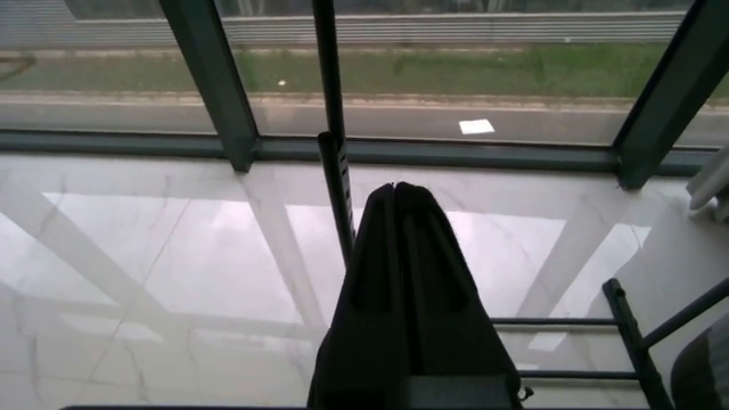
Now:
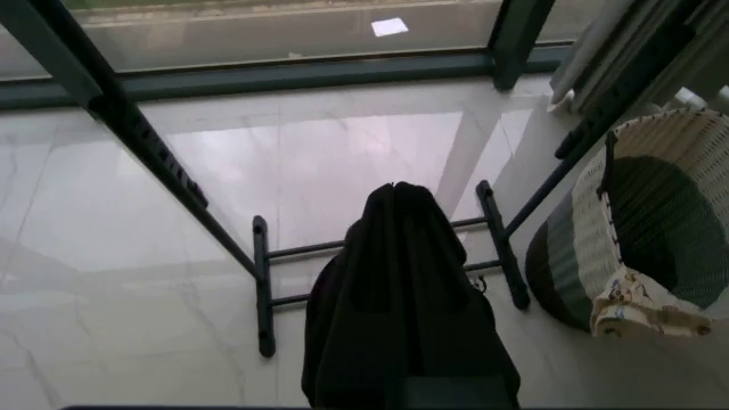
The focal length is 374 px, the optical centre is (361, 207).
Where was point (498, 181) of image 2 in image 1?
[627, 282]
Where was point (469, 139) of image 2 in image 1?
[592, 234]
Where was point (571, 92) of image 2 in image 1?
[714, 200]
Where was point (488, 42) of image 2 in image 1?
[613, 141]
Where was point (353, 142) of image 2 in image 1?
[466, 221]
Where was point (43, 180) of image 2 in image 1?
[183, 217]
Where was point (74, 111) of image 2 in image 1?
[220, 162]
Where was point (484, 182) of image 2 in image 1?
[614, 281]
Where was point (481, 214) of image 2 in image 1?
[608, 315]
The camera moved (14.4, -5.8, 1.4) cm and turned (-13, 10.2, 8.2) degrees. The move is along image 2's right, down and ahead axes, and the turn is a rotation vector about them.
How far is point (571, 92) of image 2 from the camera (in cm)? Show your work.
Same point in image 1: (714, 200)
Lens distortion: small
Without the rotation = (714, 200) rotated by (13, -10.2, -8.2) degrees = (607, 78)
Disparity in x = 607 − 571 = 36 px
Pixels from centre = 607 − 361 = 246 px
Depth = (focal length × move right − pixels from centre × move ahead) ÷ disparity = (374 × 14.4 − 246 × 1.4) ÷ 36 = (5385.6 − 344.4) ÷ 36 = 5041.2 ÷ 36 = 140.0 cm
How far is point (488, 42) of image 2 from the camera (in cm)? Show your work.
Same point in image 1: (613, 141)
Lens distortion: small
Without the rotation = (613, 141) rotated by (13, -10.2, -8.2) degrees = (523, 29)
Disparity in x = 523 − 488 = 35 px
Pixels from centre = 523 − 361 = 162 px
Depth = (focal length × move right − pixels from centre × move ahead) ÷ disparity = (374 × 14.4 − 162 × 1.4) ÷ 35 = (5385.6 − 226.8) ÷ 35 = 5158.8 ÷ 35 = 147.4 cm
